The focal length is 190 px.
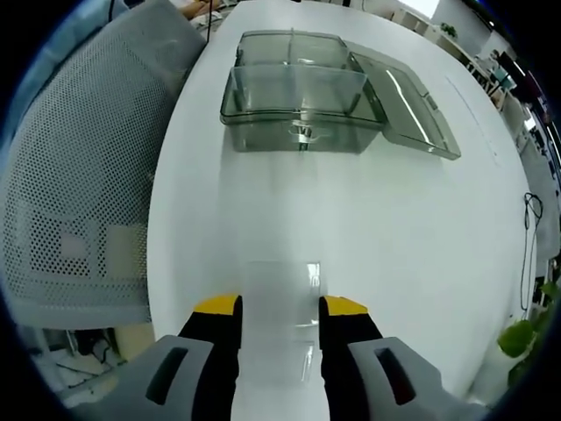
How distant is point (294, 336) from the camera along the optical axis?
0.372 feet

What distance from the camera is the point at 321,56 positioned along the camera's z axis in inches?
6.62

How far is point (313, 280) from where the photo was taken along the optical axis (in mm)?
123

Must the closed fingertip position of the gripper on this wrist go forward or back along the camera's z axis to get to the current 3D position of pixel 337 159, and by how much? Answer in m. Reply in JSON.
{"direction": "forward", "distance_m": 0.020}

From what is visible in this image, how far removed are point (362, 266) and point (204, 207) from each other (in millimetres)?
128

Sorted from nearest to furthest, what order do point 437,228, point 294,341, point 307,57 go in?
1. point 294,341
2. point 437,228
3. point 307,57

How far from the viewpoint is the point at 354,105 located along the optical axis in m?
0.142

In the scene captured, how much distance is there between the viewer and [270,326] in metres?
0.115

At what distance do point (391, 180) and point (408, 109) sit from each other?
0.287ft

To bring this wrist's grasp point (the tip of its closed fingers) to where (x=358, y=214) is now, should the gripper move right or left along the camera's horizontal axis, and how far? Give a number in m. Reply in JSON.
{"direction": "right", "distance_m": 0.056}

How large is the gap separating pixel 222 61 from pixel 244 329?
1.002ft

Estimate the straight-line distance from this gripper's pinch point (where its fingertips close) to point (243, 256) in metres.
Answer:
0.044

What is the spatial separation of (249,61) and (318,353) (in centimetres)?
31.2

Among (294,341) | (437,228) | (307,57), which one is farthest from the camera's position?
(307,57)

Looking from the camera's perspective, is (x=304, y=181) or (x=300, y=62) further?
(x=300, y=62)

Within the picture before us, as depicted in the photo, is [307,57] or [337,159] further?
[307,57]

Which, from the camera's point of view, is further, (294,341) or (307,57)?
(307,57)

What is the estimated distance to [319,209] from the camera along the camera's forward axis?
0.445 feet

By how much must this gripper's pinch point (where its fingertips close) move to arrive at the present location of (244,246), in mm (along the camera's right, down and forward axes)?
(-29, -39, 3)

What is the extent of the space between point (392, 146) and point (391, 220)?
0.078 meters

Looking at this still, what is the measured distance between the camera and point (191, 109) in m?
0.159

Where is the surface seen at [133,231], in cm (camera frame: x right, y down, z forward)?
(-13.9, 1.6, 13.4)

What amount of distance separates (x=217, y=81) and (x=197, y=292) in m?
0.222

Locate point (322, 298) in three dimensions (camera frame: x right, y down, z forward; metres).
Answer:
(0.024, 0.050, 0.101)

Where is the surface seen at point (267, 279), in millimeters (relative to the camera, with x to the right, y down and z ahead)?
(-9, 45, 123)

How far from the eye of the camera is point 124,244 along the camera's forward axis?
12.1 centimetres

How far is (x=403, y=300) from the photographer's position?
0.118 m
